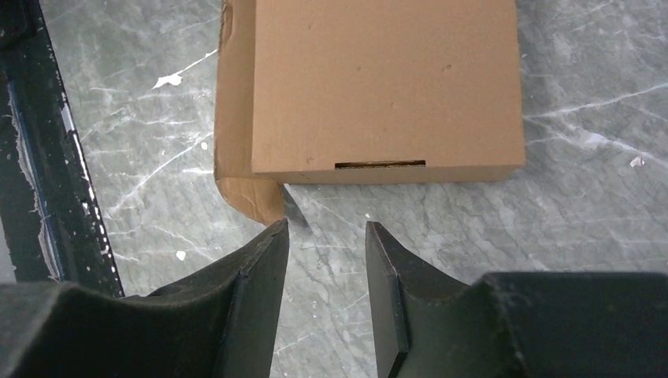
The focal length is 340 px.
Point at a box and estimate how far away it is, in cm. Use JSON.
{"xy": [369, 94], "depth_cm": 23.2}
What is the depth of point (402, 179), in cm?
26.6
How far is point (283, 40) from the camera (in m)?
0.250
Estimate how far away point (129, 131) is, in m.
0.351
